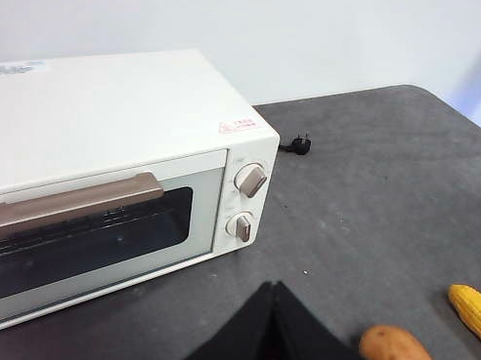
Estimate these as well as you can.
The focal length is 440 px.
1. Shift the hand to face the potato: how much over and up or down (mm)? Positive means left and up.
(-126, -241)
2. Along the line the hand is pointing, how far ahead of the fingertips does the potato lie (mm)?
294
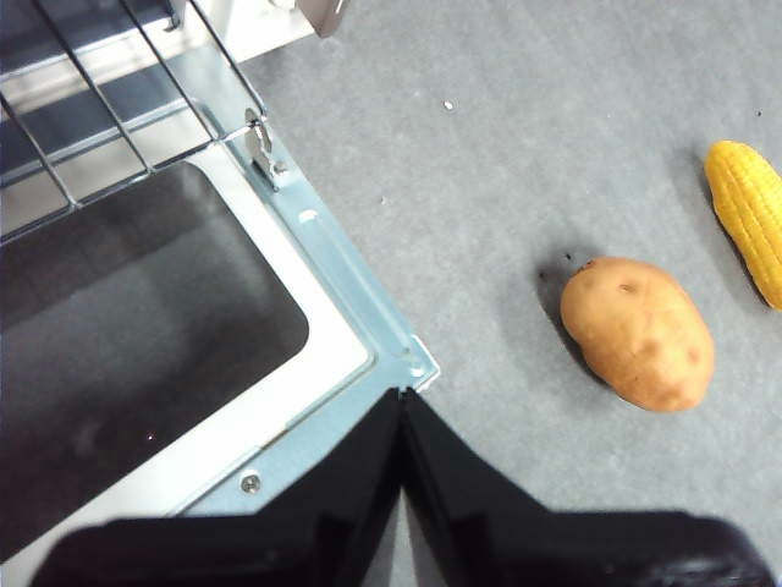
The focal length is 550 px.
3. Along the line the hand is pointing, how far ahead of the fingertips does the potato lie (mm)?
154
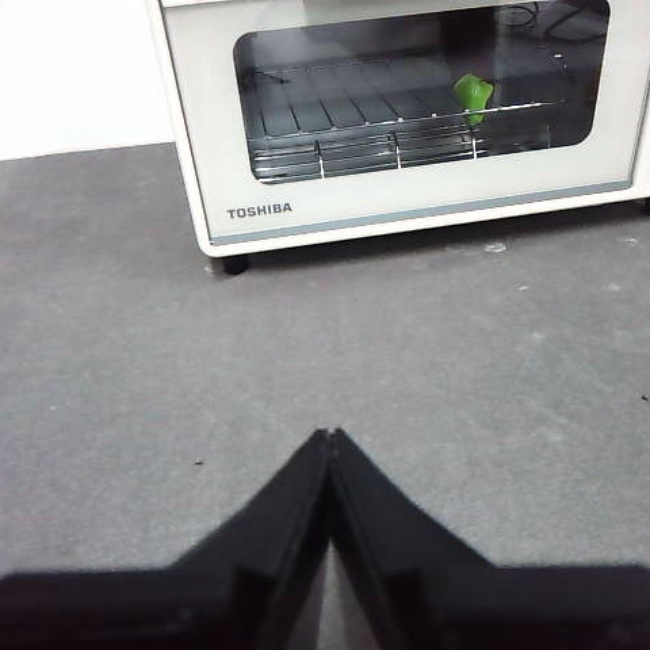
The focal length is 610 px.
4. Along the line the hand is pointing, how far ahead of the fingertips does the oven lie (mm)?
311
